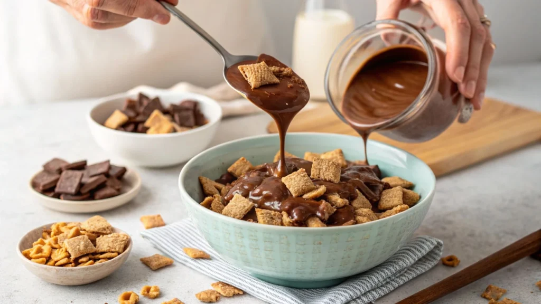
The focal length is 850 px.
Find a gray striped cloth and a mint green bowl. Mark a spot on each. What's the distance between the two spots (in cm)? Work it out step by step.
Gray striped cloth: pixel (282, 295), depth ≈ 60.3 cm
Mint green bowl: pixel (304, 243), depth ≈ 57.0 cm
Difference across the image ≈ 4.2 cm
Depth difference = 60.3 − 57.0 = 3.3 cm
Straight-line distance = √(difference across the image² + depth difference²) = √(4.2² + 3.3²) = 5.3 cm
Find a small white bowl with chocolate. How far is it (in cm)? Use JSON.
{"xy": [155, 126], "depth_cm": 83.7}
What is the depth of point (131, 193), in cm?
74.6
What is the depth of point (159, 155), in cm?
81.1
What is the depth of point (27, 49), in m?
1.075
